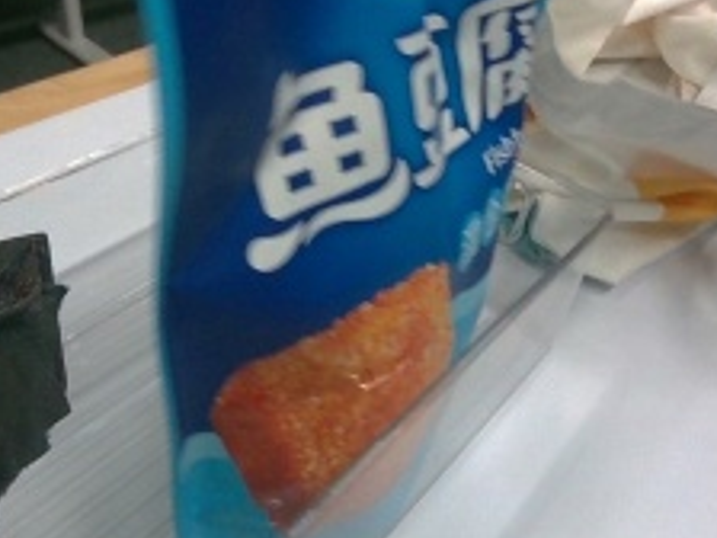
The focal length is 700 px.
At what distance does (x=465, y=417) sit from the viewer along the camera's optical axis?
0.860 ft

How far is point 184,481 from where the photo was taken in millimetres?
147

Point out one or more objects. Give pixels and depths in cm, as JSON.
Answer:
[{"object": "blue pouch", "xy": [347, 177], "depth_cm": 14.8}]

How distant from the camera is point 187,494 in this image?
149mm

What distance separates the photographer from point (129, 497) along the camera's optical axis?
23.8cm

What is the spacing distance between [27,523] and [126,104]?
283 mm

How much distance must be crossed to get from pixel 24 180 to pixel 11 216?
30 mm

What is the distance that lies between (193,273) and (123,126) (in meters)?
0.323

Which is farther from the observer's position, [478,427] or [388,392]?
[478,427]

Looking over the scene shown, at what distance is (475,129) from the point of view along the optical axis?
0.612 feet

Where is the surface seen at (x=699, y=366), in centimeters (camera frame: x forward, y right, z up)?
(31.7, 15.3, -4.4)

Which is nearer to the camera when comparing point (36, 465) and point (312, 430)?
point (312, 430)

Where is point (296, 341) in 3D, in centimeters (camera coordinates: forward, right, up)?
(15.3, -1.4, -1.6)

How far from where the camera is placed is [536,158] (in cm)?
34.0

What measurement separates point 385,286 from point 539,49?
15.8 cm

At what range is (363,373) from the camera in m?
0.174

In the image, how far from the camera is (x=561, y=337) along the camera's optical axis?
321 millimetres

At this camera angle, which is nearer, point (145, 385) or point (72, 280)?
point (145, 385)
